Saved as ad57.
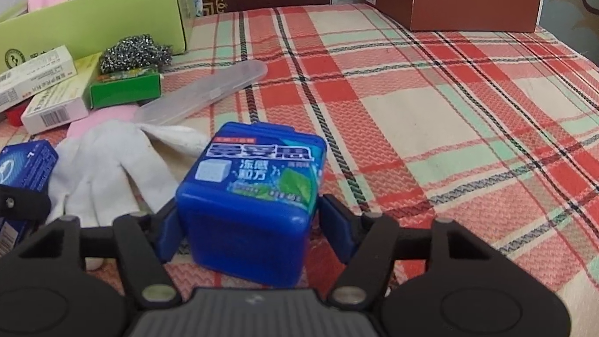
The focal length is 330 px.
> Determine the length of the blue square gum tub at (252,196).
0.068 m
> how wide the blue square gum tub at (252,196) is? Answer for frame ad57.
0.048 m
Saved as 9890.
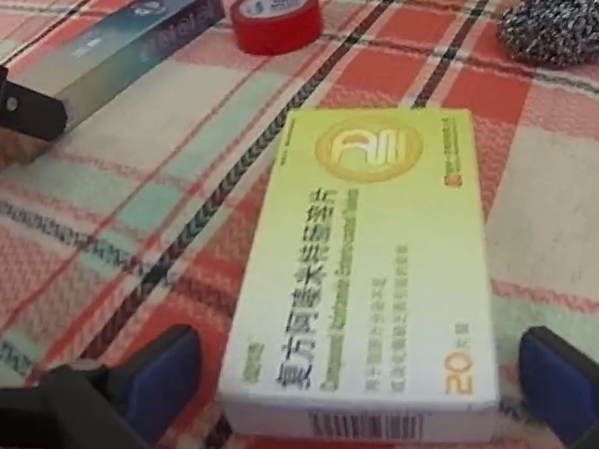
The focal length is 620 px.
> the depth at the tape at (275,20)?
0.294 m
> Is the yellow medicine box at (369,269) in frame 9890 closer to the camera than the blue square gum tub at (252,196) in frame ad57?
nope
